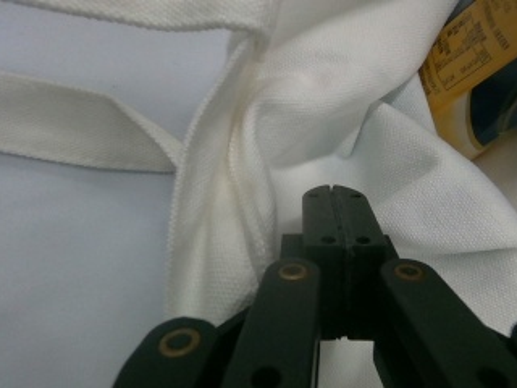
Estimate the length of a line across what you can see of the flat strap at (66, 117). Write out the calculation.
Physical span: about 2.3 cm
Endpoints: (59, 160), (71, 89)
Apparent span = sqrt((71 - 59)^2 + (160 - 89)^2) = 72 px
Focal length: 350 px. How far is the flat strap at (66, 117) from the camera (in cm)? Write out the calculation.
Depth = focal length * physical span / apparent span = 350 * 2.3 / 72 = 11.2 cm
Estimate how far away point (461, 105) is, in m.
0.129
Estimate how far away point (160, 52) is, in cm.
13.6
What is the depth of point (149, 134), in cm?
11.3
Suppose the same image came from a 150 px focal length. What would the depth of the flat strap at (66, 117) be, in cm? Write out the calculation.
Depth = focal length * physical span / apparent span = 150 * 2.3 / 72 = 4.8 cm
